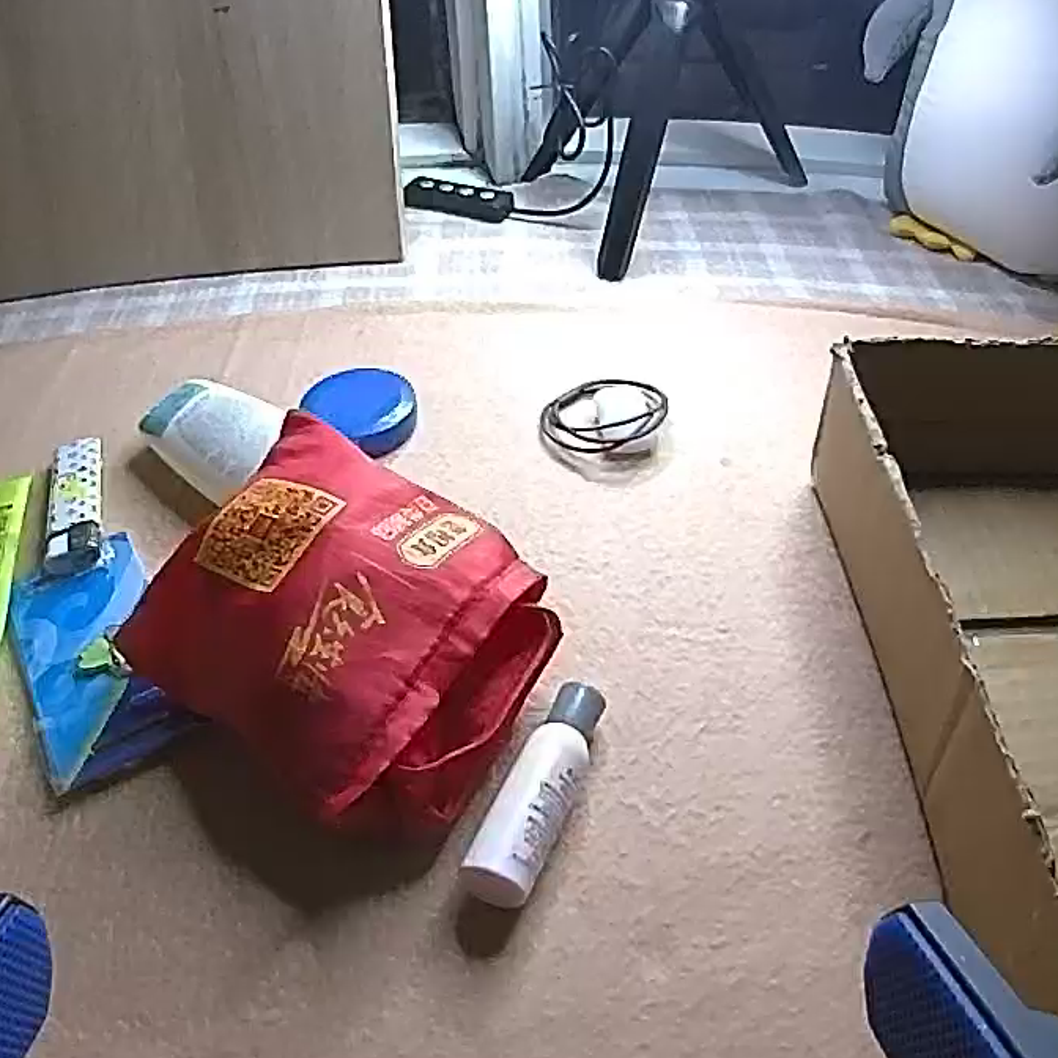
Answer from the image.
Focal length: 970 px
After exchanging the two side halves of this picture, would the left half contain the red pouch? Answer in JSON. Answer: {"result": "no"}
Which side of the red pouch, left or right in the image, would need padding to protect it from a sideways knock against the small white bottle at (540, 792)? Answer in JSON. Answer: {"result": "right"}
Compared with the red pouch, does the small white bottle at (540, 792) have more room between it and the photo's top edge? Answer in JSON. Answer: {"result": "yes"}
